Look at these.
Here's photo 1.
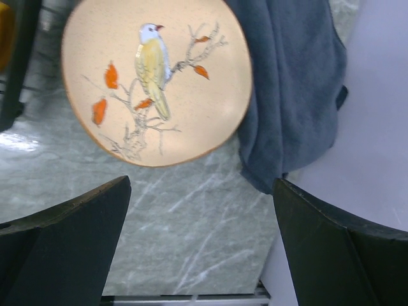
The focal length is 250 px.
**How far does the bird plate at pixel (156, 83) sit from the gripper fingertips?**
174 mm

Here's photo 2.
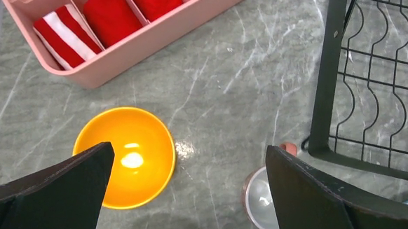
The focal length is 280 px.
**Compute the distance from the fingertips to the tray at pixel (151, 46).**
241 mm

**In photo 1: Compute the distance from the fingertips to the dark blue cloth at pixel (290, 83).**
245 mm

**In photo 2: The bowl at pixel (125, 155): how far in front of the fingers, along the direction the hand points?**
97 mm

